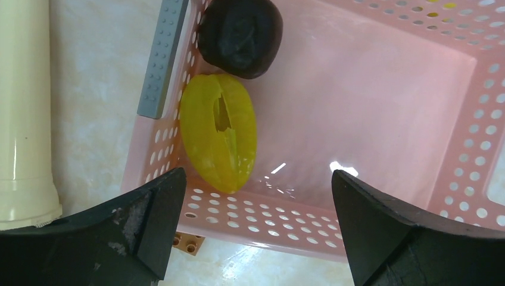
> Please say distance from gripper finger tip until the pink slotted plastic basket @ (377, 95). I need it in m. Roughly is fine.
0.17 m
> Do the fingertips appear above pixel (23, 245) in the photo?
yes
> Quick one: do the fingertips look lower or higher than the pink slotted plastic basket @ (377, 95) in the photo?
lower
